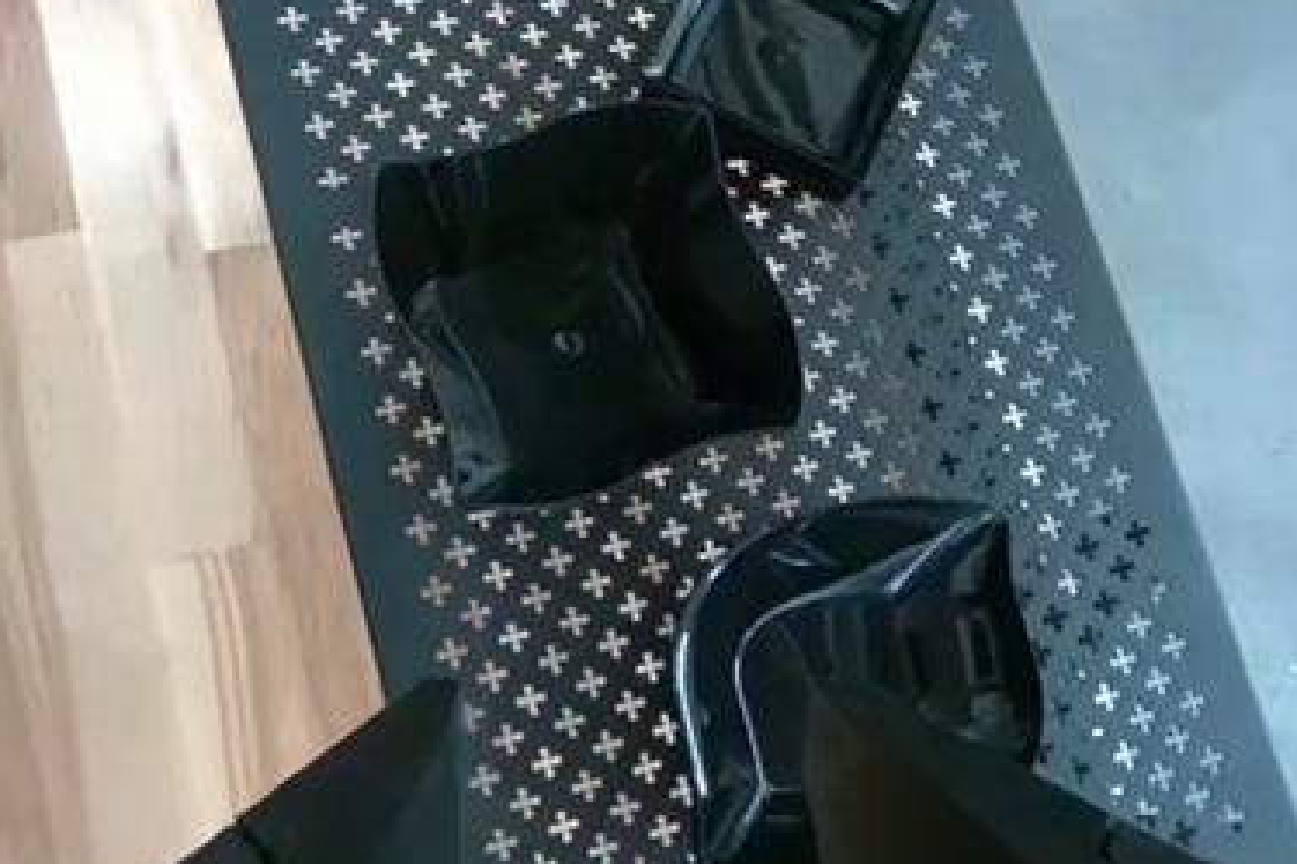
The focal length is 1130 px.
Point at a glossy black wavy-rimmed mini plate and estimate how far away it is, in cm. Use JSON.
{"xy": [598, 320], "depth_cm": 29.6}
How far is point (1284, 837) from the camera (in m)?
0.30
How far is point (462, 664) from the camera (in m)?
0.28
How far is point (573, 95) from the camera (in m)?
0.31
